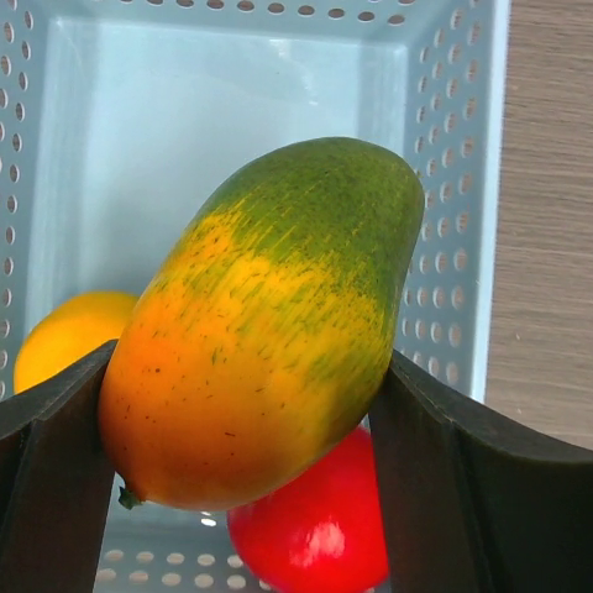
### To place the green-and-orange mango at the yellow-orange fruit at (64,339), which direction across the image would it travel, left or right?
left

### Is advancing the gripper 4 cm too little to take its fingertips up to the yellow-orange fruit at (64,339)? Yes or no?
no

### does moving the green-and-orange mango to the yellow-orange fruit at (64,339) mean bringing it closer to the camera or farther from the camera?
farther

